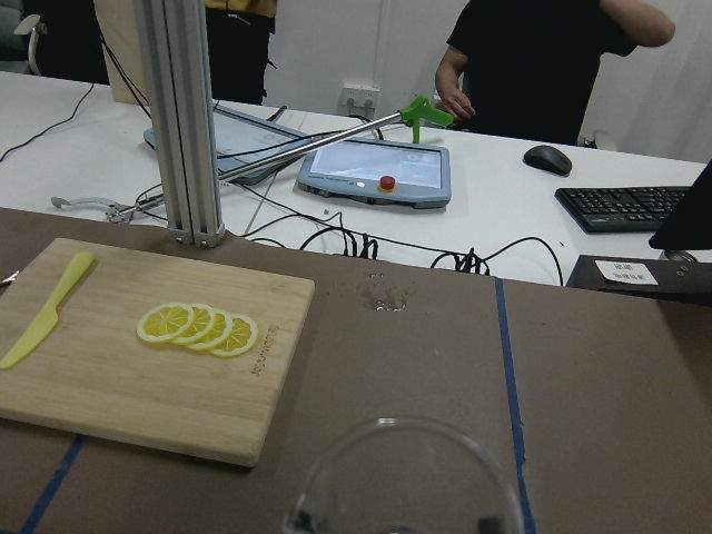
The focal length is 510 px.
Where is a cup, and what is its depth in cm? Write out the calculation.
Position in the image: (402, 475)
Opposite edges: (308, 475), (502, 475)
Size in the image = 502 − 308 = 194 px
True size ≈ 17.3 cm
Distance = focal length × true size / size in the image = 510 × 17.3 / 194 = 45.5 cm
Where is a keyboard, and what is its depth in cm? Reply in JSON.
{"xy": [612, 210], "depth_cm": 100.4}
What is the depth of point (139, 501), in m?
0.42
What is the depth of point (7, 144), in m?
1.04
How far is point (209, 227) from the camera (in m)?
0.65
